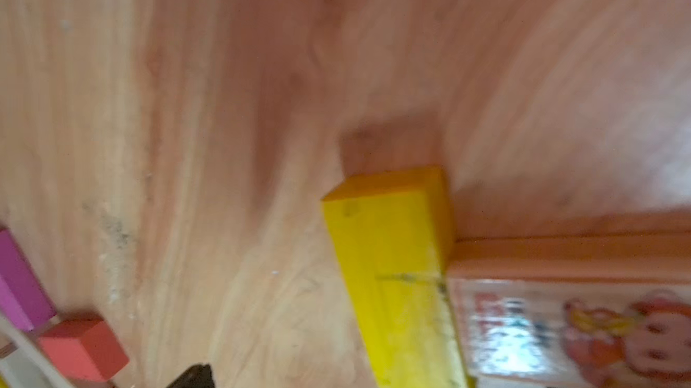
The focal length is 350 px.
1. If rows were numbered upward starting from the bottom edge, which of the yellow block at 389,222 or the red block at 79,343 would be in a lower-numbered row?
the red block
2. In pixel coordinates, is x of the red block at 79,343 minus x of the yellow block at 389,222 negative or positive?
negative
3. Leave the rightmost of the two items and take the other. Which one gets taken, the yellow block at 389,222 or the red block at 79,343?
the red block
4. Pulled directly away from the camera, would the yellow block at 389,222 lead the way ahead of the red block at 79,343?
no
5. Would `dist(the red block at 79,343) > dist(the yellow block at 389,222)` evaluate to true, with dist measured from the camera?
yes
